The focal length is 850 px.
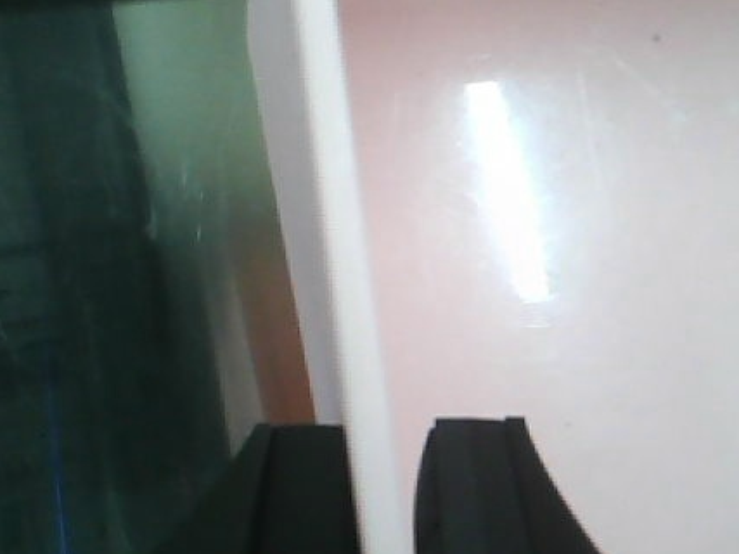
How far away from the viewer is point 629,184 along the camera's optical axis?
209 mm

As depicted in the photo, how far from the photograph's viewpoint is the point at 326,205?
0.10 metres

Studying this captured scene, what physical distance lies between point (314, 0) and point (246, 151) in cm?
17.9

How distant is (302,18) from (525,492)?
0.199ft

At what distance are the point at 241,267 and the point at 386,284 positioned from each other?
7.8 centimetres

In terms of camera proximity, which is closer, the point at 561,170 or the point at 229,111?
the point at 561,170

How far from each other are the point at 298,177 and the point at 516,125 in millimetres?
99

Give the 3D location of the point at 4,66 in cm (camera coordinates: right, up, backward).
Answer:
(-11.6, 6.7, -27.4)

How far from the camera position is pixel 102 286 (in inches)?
10.15

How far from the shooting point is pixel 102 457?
0.798ft

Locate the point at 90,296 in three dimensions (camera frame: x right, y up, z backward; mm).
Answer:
(-83, -6, -256)

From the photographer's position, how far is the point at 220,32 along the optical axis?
11.45 inches

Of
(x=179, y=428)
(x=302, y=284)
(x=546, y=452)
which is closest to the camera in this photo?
(x=302, y=284)

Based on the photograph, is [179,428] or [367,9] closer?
[367,9]

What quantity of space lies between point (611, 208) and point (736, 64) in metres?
0.05

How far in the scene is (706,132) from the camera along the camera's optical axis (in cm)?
21.4

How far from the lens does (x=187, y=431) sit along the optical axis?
24.9 centimetres

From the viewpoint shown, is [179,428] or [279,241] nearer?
[179,428]

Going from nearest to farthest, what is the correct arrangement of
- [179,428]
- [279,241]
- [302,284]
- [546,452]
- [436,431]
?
[436,431]
[302,284]
[546,452]
[179,428]
[279,241]

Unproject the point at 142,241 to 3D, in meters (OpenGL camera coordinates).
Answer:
(-0.070, 0.011, -0.264)

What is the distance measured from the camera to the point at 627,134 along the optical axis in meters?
0.21

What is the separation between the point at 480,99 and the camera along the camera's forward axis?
8.07 inches

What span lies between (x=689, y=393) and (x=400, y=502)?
14.0 cm
